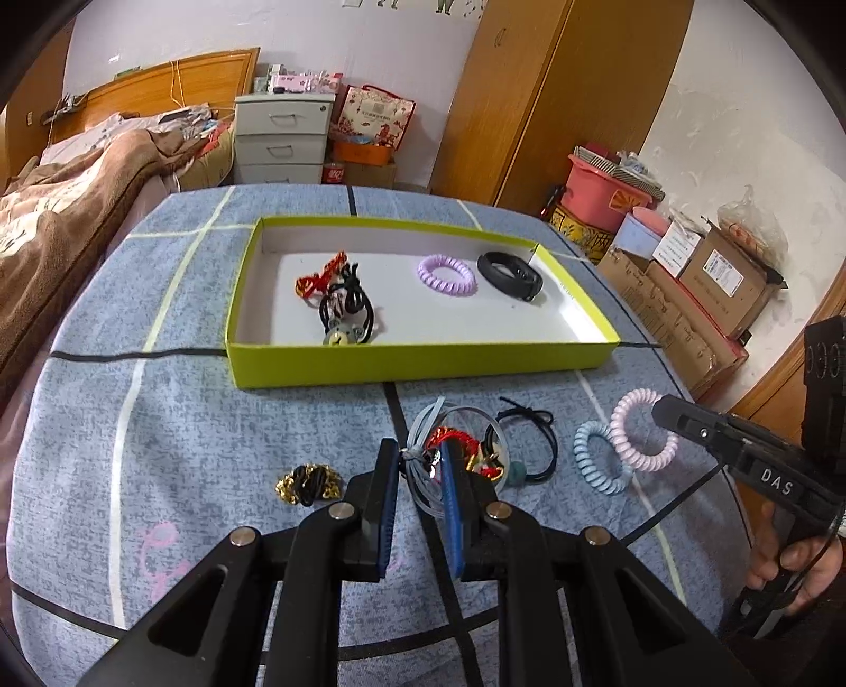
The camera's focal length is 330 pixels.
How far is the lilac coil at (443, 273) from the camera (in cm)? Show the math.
Actual size ≈ 5.1 cm
Endpoints: (418, 266), (476, 284)
Size in pixels = √((476 − 418)² + (284 − 266)²) = 61 px
Depth = focal length × actual size ÷ size in pixels = 330 × 5.1 ÷ 61 = 27.6 cm
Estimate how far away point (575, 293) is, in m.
0.28
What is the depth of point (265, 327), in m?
0.19
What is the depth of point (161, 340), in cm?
16.2
